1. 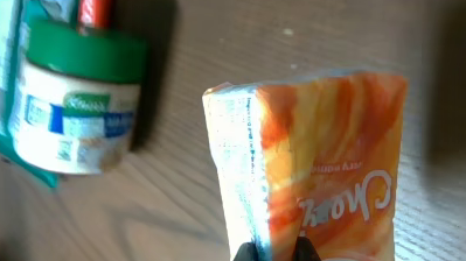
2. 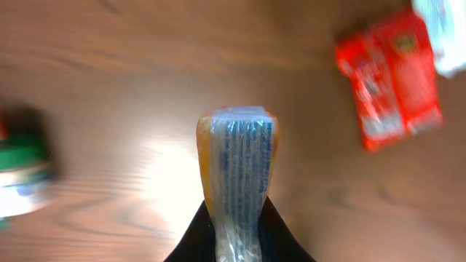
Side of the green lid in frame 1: left.
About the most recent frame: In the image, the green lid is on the left.
